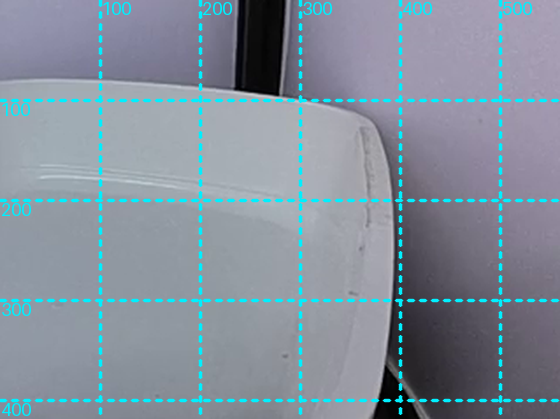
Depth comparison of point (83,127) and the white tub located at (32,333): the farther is point (83,127).
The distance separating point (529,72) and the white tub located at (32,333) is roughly 10.4 inches.
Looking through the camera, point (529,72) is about 9.3 inches away.
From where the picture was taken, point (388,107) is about 13.5 inches away.
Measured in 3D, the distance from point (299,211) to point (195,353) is 5.5 inches.
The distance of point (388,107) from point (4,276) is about 9.5 inches.
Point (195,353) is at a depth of 11.1 inches.
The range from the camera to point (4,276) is 12.4 inches.
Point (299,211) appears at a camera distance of 15.5 inches.
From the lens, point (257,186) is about 16.0 inches away.
